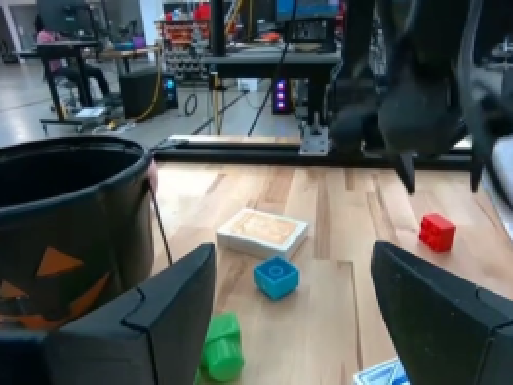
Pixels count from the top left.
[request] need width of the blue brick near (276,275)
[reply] 1.6 inches
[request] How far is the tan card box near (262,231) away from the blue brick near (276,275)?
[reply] Roughly 3.3 inches in a straight line.
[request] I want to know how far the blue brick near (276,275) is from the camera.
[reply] The blue brick near (276,275) sits about 13.0 inches away.
